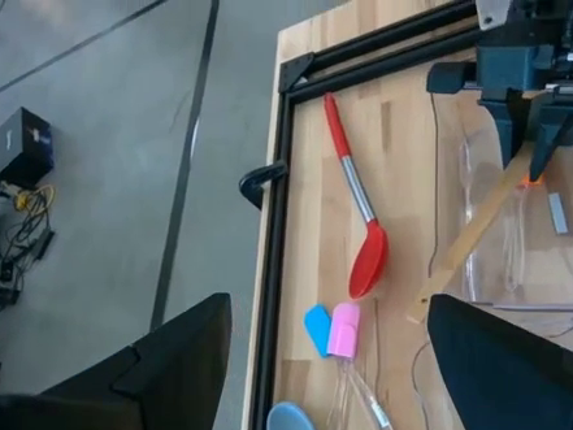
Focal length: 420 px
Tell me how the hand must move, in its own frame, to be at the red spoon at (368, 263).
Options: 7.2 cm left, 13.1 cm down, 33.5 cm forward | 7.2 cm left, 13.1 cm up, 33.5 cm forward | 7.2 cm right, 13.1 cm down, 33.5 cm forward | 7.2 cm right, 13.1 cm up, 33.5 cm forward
7.2 cm right, 13.1 cm down, 33.5 cm forward
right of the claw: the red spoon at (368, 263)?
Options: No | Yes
Yes
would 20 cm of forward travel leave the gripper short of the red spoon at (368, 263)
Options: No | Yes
Yes
